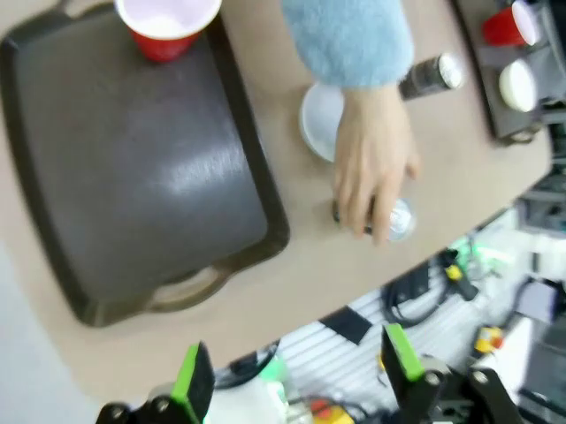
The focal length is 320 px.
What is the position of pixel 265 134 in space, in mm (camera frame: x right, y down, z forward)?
(-13, -102, 381)

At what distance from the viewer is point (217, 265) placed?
390 mm

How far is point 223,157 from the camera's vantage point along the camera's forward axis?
0.367m

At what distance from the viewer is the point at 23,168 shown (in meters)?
0.289

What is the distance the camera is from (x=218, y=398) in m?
0.522

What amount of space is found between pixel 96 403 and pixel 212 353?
0.203 metres

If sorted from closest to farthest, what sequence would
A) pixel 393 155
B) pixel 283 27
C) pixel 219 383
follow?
pixel 393 155 < pixel 283 27 < pixel 219 383

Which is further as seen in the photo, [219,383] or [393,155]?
[219,383]

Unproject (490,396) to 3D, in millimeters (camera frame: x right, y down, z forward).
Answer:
(65, 54, 71)

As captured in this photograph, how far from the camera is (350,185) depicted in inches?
11.84

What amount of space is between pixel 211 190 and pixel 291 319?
0.727ft

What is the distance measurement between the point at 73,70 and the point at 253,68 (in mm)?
220

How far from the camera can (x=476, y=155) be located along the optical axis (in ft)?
1.601

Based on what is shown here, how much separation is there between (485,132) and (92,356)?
0.734 metres

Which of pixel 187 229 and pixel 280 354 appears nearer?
pixel 187 229

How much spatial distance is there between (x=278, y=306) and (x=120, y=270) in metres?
0.220

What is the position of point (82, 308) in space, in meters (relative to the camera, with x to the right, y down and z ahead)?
(-0.244, 0.113, 0.343)

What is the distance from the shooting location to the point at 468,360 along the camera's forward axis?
83.8 cm

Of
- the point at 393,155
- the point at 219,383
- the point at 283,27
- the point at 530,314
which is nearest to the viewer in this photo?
the point at 393,155

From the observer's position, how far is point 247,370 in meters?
0.573

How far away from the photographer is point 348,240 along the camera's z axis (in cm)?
44.9

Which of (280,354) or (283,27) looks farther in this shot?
(280,354)

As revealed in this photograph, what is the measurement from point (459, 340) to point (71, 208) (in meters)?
0.997
